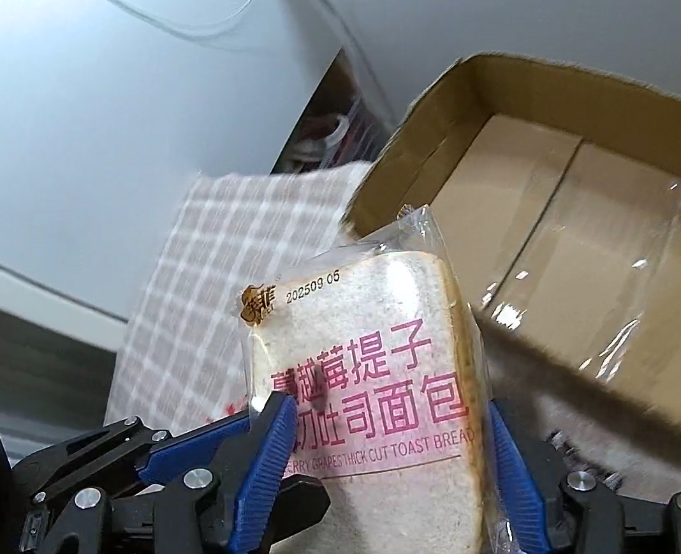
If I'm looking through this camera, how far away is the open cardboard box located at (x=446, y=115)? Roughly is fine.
Approximately 0.26 m.

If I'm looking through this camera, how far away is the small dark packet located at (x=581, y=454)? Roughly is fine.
Approximately 0.17 m.

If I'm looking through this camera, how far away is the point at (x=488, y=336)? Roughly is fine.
Approximately 0.22 m.

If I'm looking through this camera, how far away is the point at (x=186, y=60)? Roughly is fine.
Approximately 0.46 m.

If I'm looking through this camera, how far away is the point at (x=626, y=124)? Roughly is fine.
Approximately 0.19 m.

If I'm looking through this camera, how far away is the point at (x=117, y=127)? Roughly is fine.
Approximately 0.41 m.

